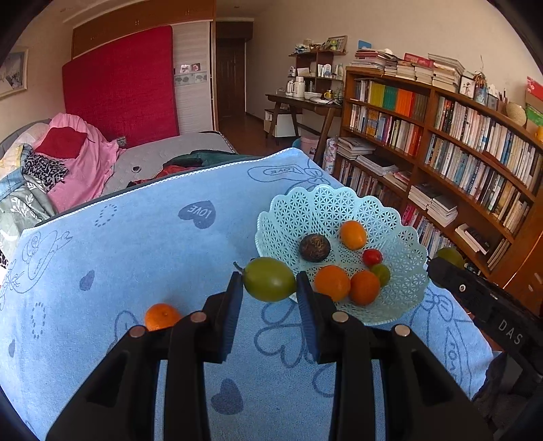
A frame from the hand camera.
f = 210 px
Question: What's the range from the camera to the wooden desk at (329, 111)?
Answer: 58.7 inches

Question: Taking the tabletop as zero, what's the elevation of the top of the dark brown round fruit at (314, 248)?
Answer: 1.2 inches

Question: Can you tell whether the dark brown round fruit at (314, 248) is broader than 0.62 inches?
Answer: yep

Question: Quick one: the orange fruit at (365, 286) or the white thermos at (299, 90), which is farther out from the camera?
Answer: the white thermos

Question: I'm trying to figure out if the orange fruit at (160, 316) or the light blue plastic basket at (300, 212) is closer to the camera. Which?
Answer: the orange fruit

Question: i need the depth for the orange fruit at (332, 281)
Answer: 8.0 inches

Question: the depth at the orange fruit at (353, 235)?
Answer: 10.4 inches

